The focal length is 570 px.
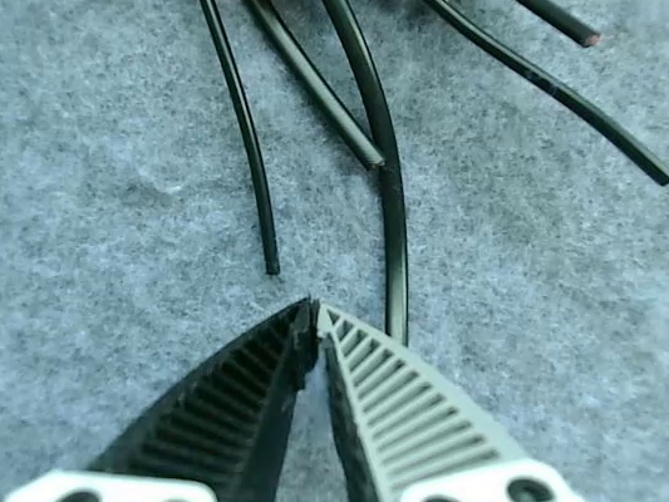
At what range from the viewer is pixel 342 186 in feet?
0.470

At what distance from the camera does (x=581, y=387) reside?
137 millimetres

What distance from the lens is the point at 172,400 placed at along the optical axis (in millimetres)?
98

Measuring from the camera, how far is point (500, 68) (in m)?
0.141

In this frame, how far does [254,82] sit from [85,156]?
0.046 metres

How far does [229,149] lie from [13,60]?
0.058 meters

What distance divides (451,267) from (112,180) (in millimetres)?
87

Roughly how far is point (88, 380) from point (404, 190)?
0.298 ft

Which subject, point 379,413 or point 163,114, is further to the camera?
point 163,114

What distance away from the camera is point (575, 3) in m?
0.141

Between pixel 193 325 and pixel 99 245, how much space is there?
0.031 m

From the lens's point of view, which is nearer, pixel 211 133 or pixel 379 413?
pixel 379 413

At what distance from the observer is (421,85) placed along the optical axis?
0.142 meters

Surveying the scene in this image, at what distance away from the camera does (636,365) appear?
138mm

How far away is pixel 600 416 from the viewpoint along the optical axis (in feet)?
0.450

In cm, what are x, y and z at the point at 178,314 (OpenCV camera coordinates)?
(-3.9, 1.6, 14.2)

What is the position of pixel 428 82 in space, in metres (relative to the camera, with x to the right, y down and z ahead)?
(0.024, -0.043, 0.142)

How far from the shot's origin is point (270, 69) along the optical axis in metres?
0.144

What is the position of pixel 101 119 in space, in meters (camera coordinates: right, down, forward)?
(-0.058, -0.033, 0.142)

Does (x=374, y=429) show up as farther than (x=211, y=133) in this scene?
No

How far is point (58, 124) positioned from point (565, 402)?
142mm
